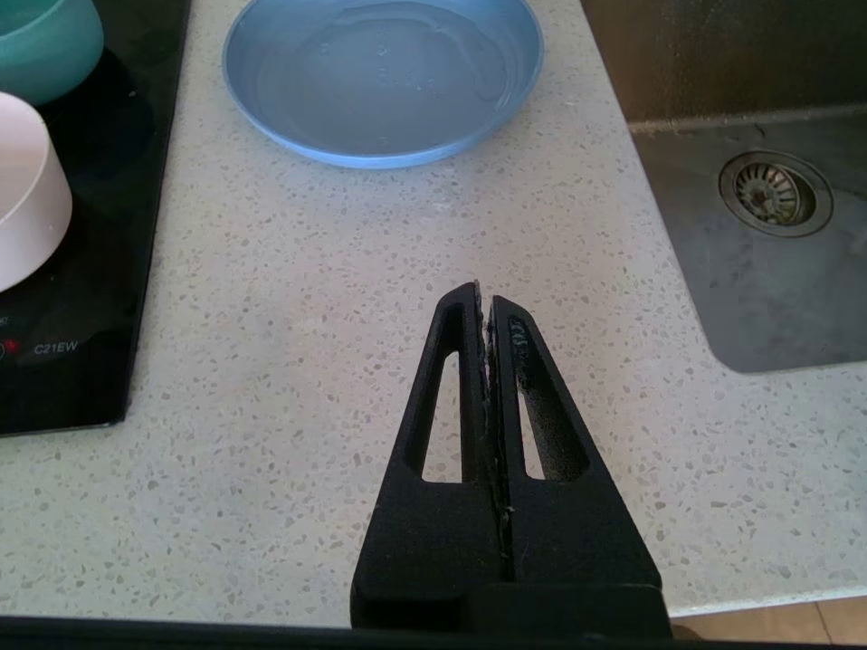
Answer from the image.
### Tell me the width of the drain strainer in the real world. Give it in centimeters. Leave out the unit.
11.7

